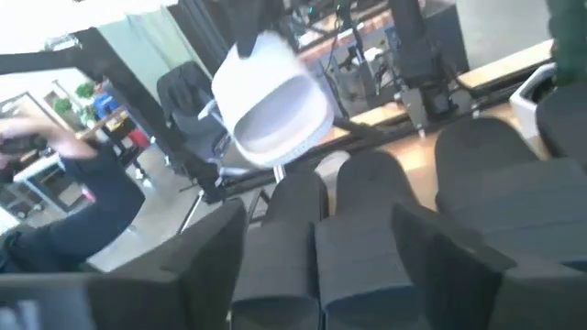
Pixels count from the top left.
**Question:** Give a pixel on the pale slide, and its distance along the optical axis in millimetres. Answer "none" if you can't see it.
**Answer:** <272, 104>, 303 mm

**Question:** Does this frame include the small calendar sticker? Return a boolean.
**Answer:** false

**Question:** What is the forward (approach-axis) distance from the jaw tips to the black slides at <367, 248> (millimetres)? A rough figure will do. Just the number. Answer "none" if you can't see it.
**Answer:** 74

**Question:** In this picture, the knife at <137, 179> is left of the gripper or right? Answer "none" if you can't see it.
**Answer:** none

